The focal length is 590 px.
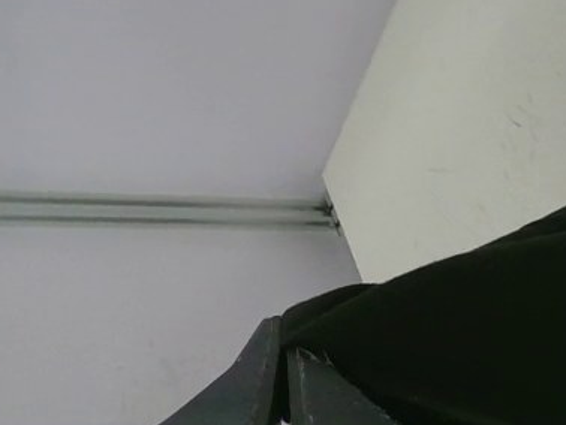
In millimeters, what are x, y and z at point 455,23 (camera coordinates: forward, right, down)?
(509, 147, -160)

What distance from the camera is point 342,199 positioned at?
0.71 m

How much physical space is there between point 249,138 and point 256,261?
0.15 m

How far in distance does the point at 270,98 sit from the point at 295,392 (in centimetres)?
58.5

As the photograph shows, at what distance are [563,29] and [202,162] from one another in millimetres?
419

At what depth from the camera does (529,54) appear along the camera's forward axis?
16.81 inches

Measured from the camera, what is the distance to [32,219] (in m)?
0.66

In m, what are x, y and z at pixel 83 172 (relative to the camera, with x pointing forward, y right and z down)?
(0.670, -0.226, -0.044)

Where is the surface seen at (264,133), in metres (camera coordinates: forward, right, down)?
(0.692, -0.022, -0.090)

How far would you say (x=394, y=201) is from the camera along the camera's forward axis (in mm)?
593

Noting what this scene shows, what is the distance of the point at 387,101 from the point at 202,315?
303 mm

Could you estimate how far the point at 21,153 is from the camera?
0.63 m

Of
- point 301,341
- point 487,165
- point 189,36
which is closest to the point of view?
point 301,341

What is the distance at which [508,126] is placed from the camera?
44.3 cm

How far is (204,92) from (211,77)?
1.9cm

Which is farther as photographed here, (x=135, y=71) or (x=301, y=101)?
(x=301, y=101)

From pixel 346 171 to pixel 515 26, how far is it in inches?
11.39

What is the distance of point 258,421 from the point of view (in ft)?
0.26

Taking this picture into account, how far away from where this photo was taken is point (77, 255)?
65.6 cm

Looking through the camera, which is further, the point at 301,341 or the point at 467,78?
the point at 467,78

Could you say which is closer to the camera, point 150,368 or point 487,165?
point 487,165

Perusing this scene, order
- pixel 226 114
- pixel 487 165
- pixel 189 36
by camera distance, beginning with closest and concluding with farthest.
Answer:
pixel 487 165
pixel 189 36
pixel 226 114

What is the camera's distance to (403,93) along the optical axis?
23.06 inches
